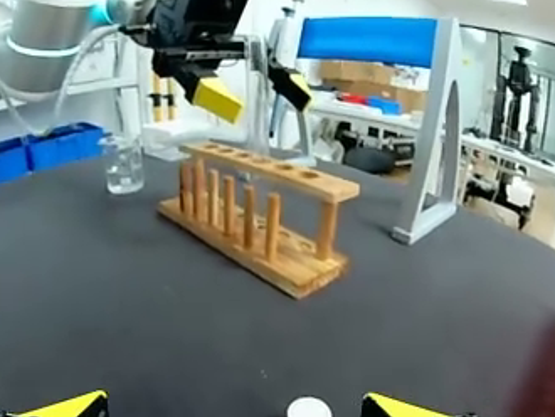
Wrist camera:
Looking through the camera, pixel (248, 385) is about 0.193 m away.
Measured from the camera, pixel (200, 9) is 0.297 m away.
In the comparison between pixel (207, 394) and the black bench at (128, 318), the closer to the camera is pixel (207, 394).
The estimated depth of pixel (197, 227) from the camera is 0.372 m.
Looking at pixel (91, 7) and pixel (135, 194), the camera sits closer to pixel (91, 7).
